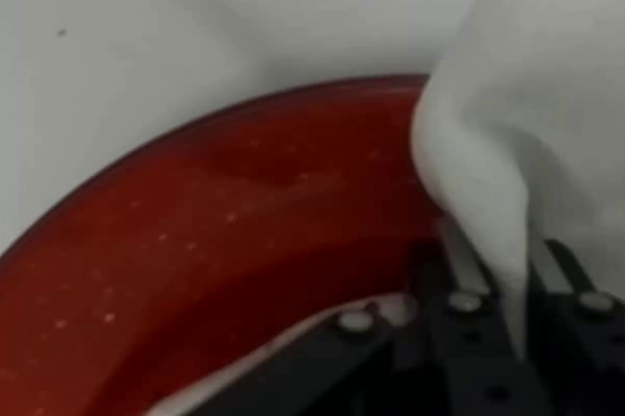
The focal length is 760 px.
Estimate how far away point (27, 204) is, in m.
0.195
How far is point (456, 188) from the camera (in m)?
0.162
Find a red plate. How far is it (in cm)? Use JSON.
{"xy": [251, 224], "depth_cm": 17.7}
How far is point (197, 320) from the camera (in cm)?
18.1
